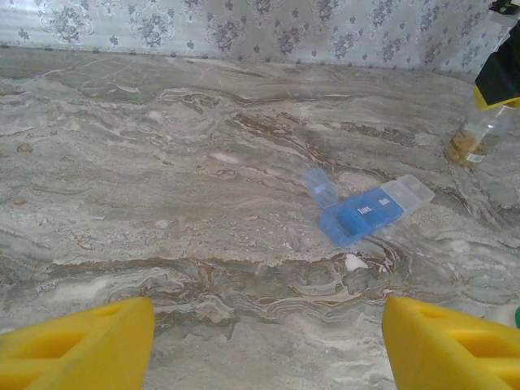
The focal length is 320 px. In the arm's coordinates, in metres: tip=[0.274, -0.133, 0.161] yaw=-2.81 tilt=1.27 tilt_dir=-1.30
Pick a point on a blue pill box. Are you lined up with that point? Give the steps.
Blue pill box: at (361, 214)
Where the gripper would land if lowered vertically: below the image
Error right in the image ≈ 0.116 m
Error up in the image ≈ 0.172 m
Image right, in the arm's axes = (cos(yaw), sin(yaw)) = (cos(-2.81), sin(-2.81)) = (-0.946, -0.326)
Image up, in the arm's axes = (-sin(yaw), cos(yaw)) = (0.326, -0.946)
Move = error right × image right + error up × image up = 0.116 × (-0.946, -0.326) + 0.172 × (0.326, -0.946) = (-0.054, -0.201) m
Goal = tip + move = (0.274, -0.133) + (-0.054, -0.201) = (0.220, -0.334) m
Length of the move = √((-0.054)² + (-0.201)²) = 0.208 m
Lined up (within 0.02 m)? 0.208 ≥ 0.02, so no
